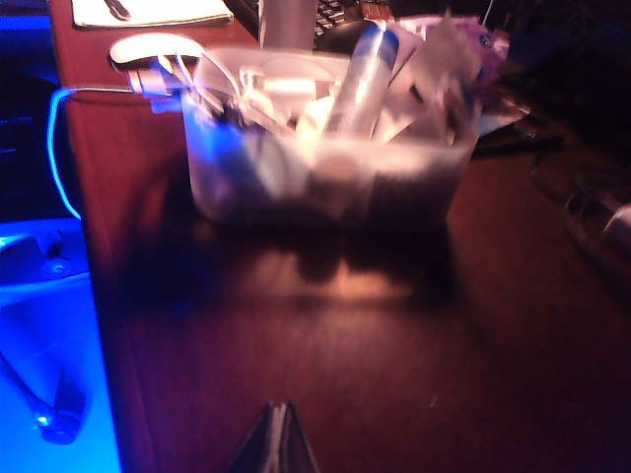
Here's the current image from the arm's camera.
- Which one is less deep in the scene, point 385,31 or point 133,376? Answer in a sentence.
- That's point 133,376.
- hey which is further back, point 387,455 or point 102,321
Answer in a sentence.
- Point 102,321 is farther.
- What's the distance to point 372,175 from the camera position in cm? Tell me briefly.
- Approximately 34.0 cm.
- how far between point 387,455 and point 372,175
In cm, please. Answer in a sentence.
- That's roughly 19.1 cm.
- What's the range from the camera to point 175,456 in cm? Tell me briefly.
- Looks like 22.7 cm.
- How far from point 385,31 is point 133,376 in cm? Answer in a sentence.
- I'd say 34.0 cm.
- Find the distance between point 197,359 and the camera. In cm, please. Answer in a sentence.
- Its depth is about 27.1 cm.
